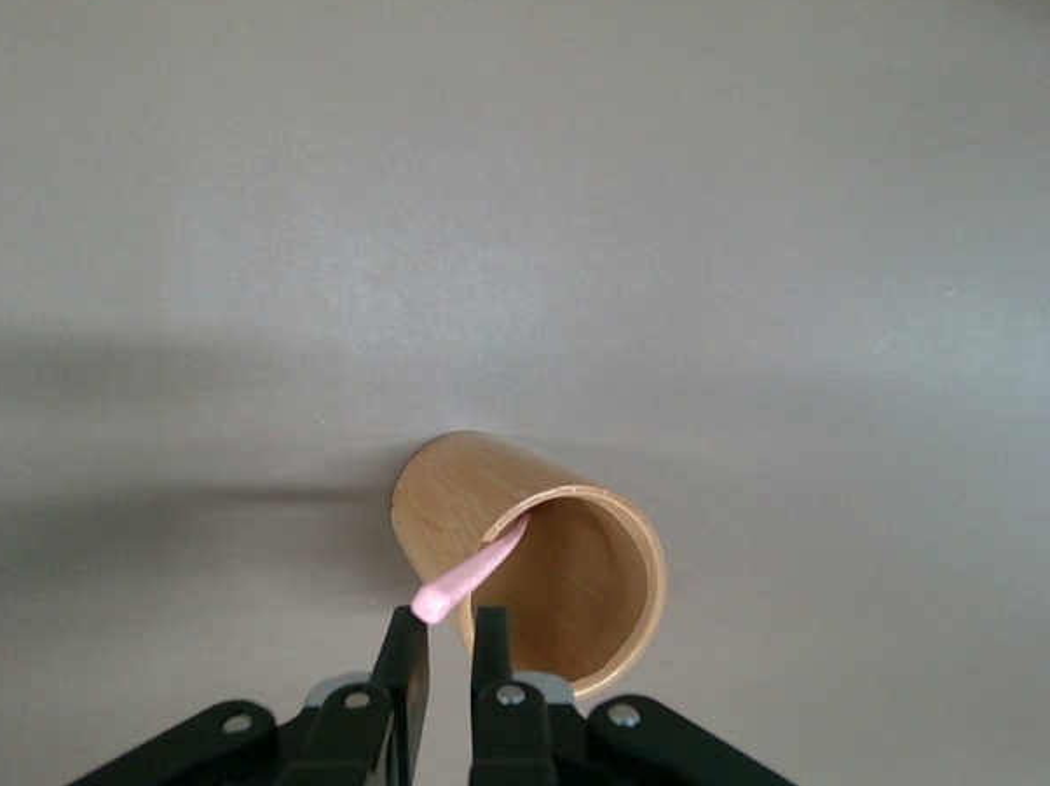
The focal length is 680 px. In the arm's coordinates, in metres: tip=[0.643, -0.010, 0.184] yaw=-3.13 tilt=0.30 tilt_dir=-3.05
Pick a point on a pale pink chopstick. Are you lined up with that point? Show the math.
Pale pink chopstick: at (440, 595)
Spot straight below the gripper: (361, 486)
Error right in the image ≈ -0.002 m
Error up in the image ≈ 0.011 m, ignoring height (the point only appears below the landing spot because of the viewpoint)
Image right, in the arm's axes = (cos(yaw), sin(yaw)) = (cos(-3.13), sin(-3.13)) = (-1.000, -0.012)
Image up, in the arm's axes = (-sin(yaw), cos(yaw)) = (0.012, -1.000)
Move = error right × image right + error up × image up = -0.002 × (-1.000, -0.012) + 0.011 × (0.012, -1.000) = (0.002, -0.011) m
New position = tip + move = (0.643, -0.010) + (0.002, -0.011) = (0.645, -0.021) m
Distance to move = √(0.002² + (-0.011)²) = 0.011 m
Lined up (within 0.02 m)? 0.011 < 0.02, so yes
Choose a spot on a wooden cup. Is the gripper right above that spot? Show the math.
Wooden cup: at (579, 586)
Spot straight below the gripper: (361, 486)
Error right in the image ≈ 0.081 m
Error up in the image ≈ -0.032 m
Image right, in the arm's axes = (cos(yaw), sin(yaw)) = (cos(-3.13), sin(-3.13)) = (-1.000, -0.012)
Image up, in the arm's axes = (-sin(yaw), cos(yaw)) = (0.012, -1.000)
Move = error right × image right + error up × image up = 0.081 × (-1.000, -0.012) + (-0.032) × (0.012, -1.000) = (-0.081, 0.031) m
New position = tip + move = (0.643, -0.010) + (-0.081, 0.031) = (0.562, 0.021) m
Distance to move = √((-0.081)² + 0.031²) = 0.087 m
Lined up (within 0.02 m)? 0.087 ≥ 0.02, so no
